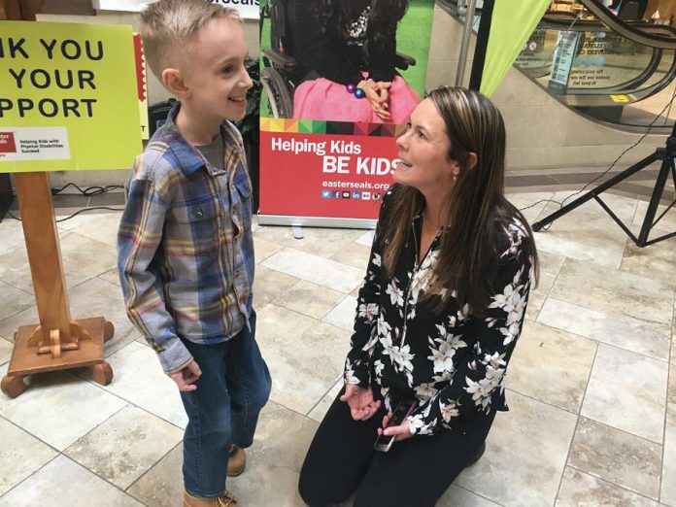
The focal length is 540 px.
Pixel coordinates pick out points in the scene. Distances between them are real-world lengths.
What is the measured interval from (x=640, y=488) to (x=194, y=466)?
1.41 meters

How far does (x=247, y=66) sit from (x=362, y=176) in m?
0.99

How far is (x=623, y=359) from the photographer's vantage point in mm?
2404

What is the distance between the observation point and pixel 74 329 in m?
2.10

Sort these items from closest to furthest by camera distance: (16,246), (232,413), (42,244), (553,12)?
(232,413), (42,244), (16,246), (553,12)

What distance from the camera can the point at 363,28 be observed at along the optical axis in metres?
3.02

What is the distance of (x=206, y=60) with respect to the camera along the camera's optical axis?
102 cm

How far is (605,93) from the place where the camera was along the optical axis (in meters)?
5.36

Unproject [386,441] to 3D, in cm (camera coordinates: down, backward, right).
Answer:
(52, -150, 13)

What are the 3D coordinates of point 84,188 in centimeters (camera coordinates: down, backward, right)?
(-46, -388, -181)

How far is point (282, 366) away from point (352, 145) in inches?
64.3

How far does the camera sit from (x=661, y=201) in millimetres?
4461

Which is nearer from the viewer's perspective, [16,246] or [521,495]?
[521,495]

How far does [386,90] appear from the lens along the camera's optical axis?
3170 millimetres

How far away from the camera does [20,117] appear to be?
1.69 metres

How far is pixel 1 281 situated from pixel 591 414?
2744 millimetres

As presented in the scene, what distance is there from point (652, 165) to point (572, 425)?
4310 mm

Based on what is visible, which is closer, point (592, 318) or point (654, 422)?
point (654, 422)

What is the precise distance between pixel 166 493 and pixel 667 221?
393 centimetres

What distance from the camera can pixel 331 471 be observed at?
156 cm

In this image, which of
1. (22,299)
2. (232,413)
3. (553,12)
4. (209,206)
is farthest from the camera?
(553,12)

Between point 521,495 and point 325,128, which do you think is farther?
point 325,128

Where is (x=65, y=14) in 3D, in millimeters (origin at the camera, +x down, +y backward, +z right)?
(-755, -1716, -859)
